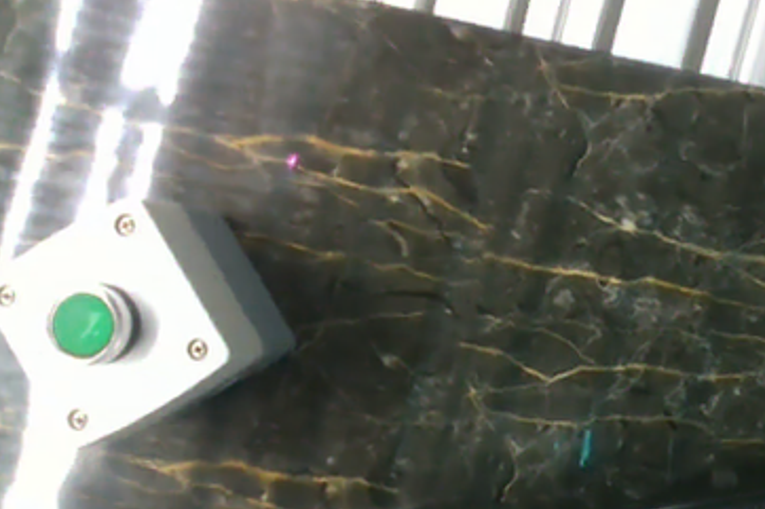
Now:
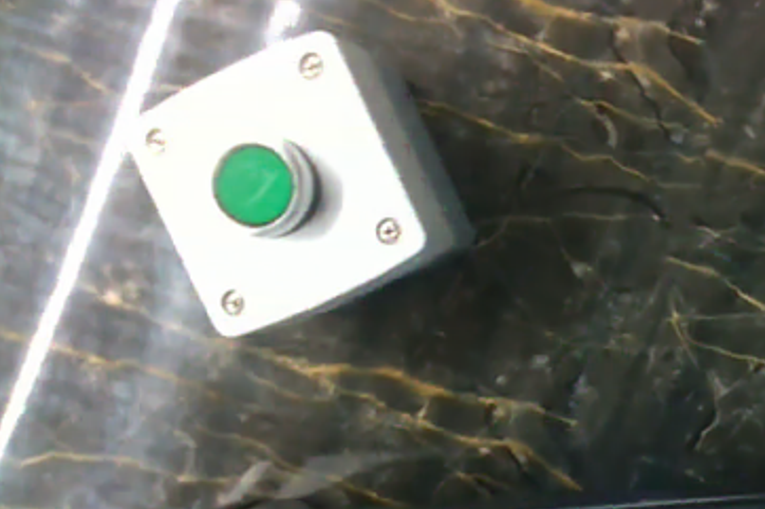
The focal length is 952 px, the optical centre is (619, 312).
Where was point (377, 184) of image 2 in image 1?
[185, 313]
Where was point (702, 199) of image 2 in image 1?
[483, 293]
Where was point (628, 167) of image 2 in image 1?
[420, 272]
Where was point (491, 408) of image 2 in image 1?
[324, 486]
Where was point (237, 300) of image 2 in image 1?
[81, 417]
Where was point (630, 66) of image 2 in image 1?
[412, 190]
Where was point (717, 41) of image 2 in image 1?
[480, 164]
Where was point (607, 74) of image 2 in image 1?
[395, 198]
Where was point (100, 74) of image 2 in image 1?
out of view
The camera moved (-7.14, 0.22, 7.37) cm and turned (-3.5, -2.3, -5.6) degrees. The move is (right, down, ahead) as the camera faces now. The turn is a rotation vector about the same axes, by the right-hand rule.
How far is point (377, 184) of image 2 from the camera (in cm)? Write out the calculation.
In image 1: (185, 313)
Lens distortion: small
Corrected for the turn = (185, 313) rotated by (3.5, 2.3, 5.6) degrees = (234, 215)
Shift in x = 234 - 377 = -143 px
Pixels from centre = 234 - 619 = -385 px
Depth = (focal length × move right - pixels from centre × move ahead) / shift = (952 × (-7.14) - (-385) × 7.37) / (-143) = (-6797.28 - (-2837.45)) / (-143) = -3959.83 / (-143) = 27.7 cm
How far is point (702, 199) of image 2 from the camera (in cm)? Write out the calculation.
In image 1: (483, 293)
Lens distortion: small
Corrected for the turn = (483, 293) rotated by (3.5, 2.3, 5.6) degrees = (527, 224)
Shift in x = 527 - 702 = -175 px
Pixels from centre = 527 - 619 = -92 px
Depth = (focal length × move right - pixels from centre × move ahead) / shift = (952 × (-7.14) - (-92) × 7.37) / (-175) = (-6797.28 - (-678.04)) / (-175) = -6119.24 / (-175) = 35.0 cm
